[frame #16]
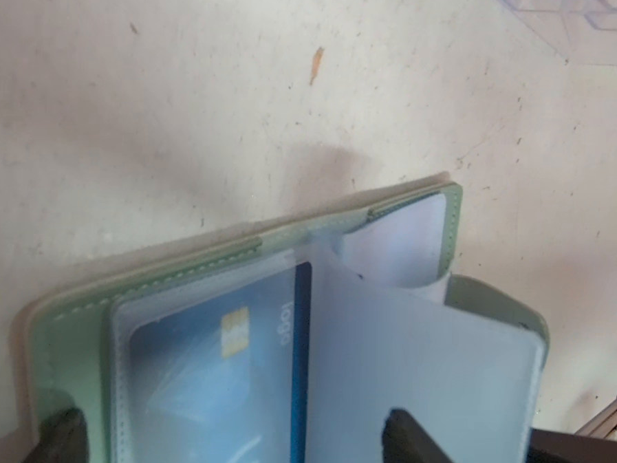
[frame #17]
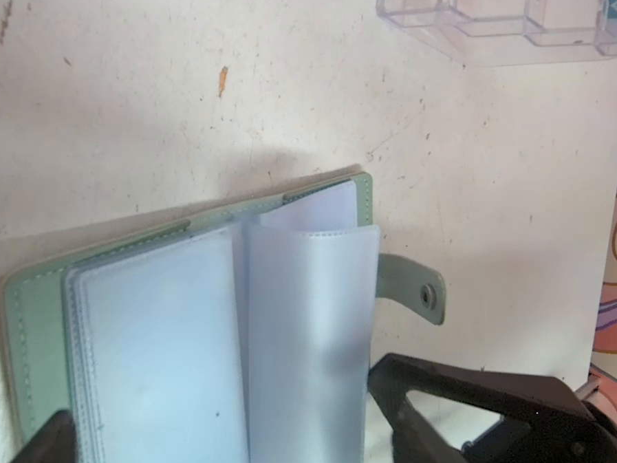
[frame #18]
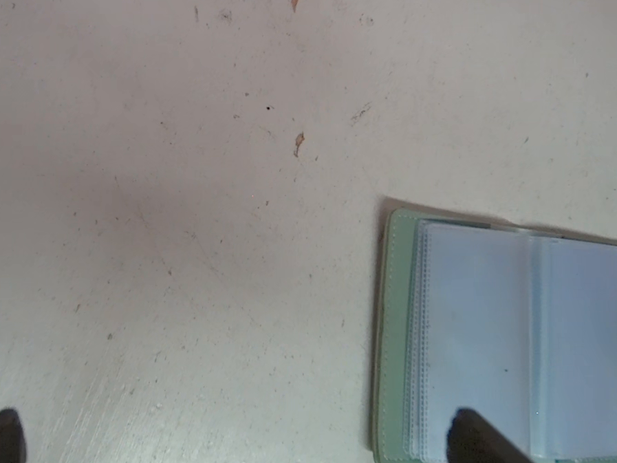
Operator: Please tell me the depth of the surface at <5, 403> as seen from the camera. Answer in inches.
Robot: The picture puts the surface at <5, 403> at a depth of 6.4 inches.
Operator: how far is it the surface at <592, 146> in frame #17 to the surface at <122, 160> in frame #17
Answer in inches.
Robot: A straight line from the surface at <592, 146> in frame #17 to the surface at <122, 160> in frame #17 would be 21.1 inches long.
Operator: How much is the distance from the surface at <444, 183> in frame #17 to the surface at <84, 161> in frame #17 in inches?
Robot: The straight-line distance between the surface at <444, 183> in frame #17 and the surface at <84, 161> in frame #17 is 8.7 inches.
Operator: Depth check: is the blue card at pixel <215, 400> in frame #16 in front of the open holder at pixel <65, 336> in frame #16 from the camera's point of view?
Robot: No
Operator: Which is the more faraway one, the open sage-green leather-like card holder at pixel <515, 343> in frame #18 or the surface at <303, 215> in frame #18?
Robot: Out of the open sage-green leather-like card holder at pixel <515, 343> in frame #18 and the surface at <303, 215> in frame #18, the one further from the camera is the open sage-green leather-like card holder at pixel <515, 343> in frame #18.
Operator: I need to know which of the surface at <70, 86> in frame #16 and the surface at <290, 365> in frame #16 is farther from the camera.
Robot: Of the surface at <70, 86> in frame #16 and the surface at <290, 365> in frame #16, the camera is farther from the surface at <290, 365> in frame #16.
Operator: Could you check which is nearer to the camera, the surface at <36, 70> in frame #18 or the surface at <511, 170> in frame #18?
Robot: Checking the surface at <36, 70> in frame #18 against the surface at <511, 170> in frame #18, the one with less depth is the surface at <36, 70> in frame #18.
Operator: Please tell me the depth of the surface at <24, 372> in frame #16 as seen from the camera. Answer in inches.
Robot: The range from the camera to the surface at <24, 372> in frame #16 is 3.5 inches.
